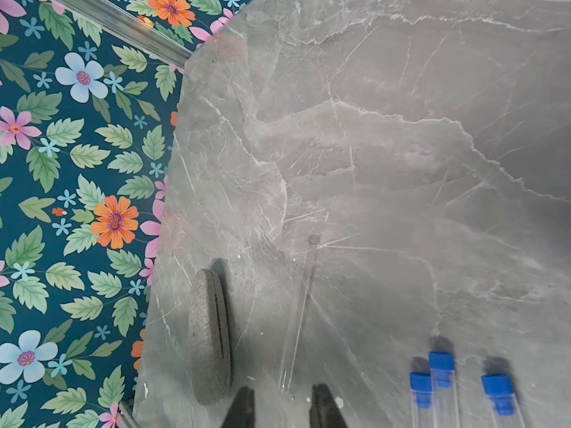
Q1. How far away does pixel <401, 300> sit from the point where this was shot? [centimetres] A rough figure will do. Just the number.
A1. 26

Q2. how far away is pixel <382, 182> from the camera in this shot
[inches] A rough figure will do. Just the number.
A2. 11

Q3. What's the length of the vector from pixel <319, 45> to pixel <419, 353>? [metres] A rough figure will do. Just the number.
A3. 0.33

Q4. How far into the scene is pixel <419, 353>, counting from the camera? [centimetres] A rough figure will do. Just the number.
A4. 24

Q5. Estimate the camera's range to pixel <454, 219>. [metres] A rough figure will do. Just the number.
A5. 0.24

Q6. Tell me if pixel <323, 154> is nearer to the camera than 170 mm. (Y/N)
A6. N

